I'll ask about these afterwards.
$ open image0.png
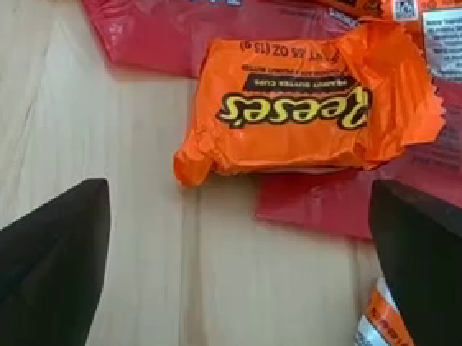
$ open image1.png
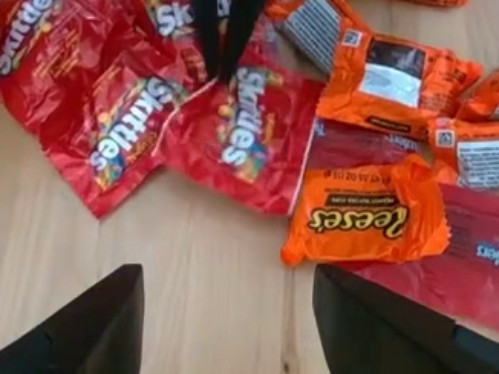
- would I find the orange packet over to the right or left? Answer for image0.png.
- right
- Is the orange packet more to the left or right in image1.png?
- right
